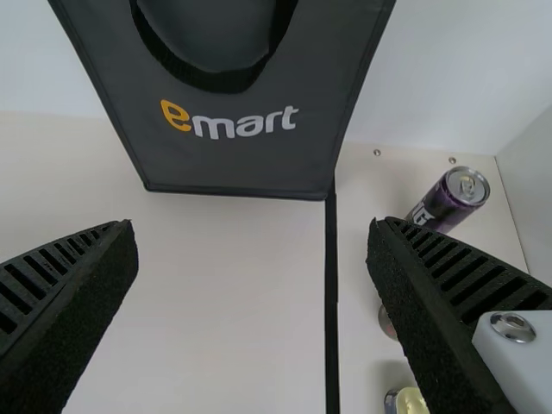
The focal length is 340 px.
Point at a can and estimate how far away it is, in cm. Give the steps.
Position in the image: (461, 191)
Edge pixels: (432, 186), (466, 217)
Apparent size = sqrt((466 - 432)**2 + (217 - 186)**2) = 46 px
Physical size ~ 5.4 cm
Distance = focal length * physical size / apparent size = 340 * 5.4 / 46 = 39.9 cm
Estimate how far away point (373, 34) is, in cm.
29.8
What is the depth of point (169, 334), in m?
0.440
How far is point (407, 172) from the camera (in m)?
0.594
